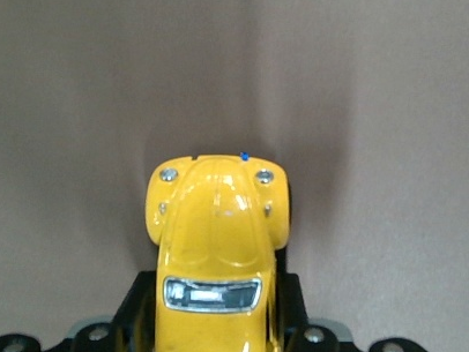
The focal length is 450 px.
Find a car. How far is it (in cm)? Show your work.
Pixel: (217, 209)
Edges: (156, 282), (275, 282)
Size in the image = 275 - 156 = 119 px
Physical size: about 3.5 cm
Depth = focal length * physical size / size in the image = 450 * 3.5 / 119 = 13.2 cm
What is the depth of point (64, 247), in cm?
16.1
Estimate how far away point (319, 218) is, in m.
0.15
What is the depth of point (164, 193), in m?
0.14
